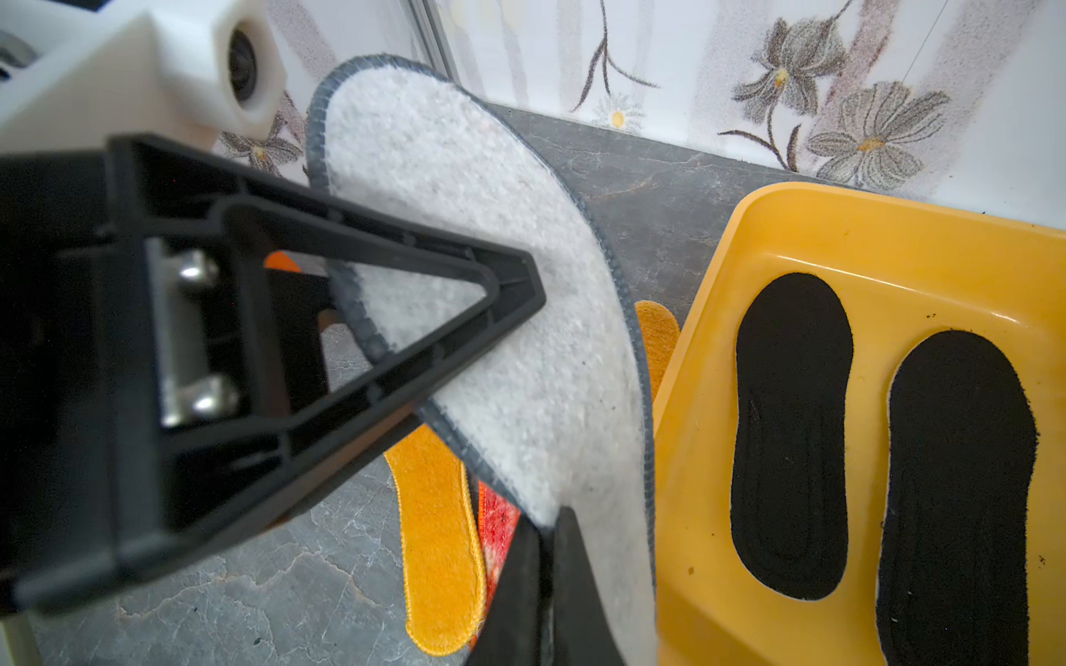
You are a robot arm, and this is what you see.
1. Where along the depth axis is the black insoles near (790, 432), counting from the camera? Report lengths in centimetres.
26.2
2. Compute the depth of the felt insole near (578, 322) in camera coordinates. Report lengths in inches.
4.3
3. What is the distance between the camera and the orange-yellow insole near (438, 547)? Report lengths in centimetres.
27.4
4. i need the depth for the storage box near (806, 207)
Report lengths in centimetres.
30.6
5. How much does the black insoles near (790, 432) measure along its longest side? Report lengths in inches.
9.1
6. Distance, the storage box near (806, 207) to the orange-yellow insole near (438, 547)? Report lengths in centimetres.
37.9
